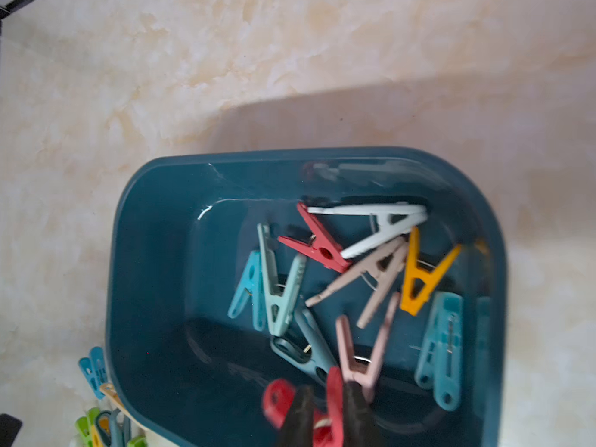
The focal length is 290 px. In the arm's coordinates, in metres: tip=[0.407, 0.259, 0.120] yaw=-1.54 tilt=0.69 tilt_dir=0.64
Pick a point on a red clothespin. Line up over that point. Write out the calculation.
Red clothespin: at (325, 250)
Where the gripper would land: (398, 337)
Gap right in the picture ≈ -0.048 m
Gap up in the picture ≈ 0.053 m
Picture right, in the arm's axes = (cos(yaw), sin(yaw)) = (cos(-1.54), sin(-1.54)) = (0.031, -1.000)
Picture up, in the arm's axes = (-sin(yaw), cos(yaw)) = (1.000, 0.031)
Move = gap right * picture right + gap up * picture up = -0.048 * (0.031, -1.000) + 0.053 * (1.000, 0.031) = (0.052, 0.050) m
New position = tip + move = (0.407, 0.259) + (0.052, 0.050) = (0.459, 0.309) m
Distance to move = sqrt(0.052^2 + 0.050^2) = 0.072 m
Lined up before moving (within 0.02 m)? 0.072 >= 0.02, so no
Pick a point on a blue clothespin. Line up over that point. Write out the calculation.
Blue clothespin: at (439, 358)
Where the gripper would land: (398, 337)
Gap right in the picture ≈ 0.027 m
Gap up in the picture ≈ -0.004 m
Picture right, in the arm's axes = (cos(yaw), sin(yaw)) = (cos(-1.54), sin(-1.54)) = (0.031, -1.000)
Picture up, in the arm's axes = (-sin(yaw), cos(yaw)) = (1.000, 0.031)
Move = gap right * picture right + gap up * picture up = 0.027 * (0.031, -1.000) + (-0.004) * (1.000, 0.031) = (-0.003, -0.027) m
New position = tip + move = (0.407, 0.259) + (-0.003, -0.027) = (0.404, 0.232) m
Distance to move = sqrt((-0.003)^2 + (-0.027)^2) = 0.027 m
Lined up before moving (within 0.02 m)? 0.027 >= 0.02, so no
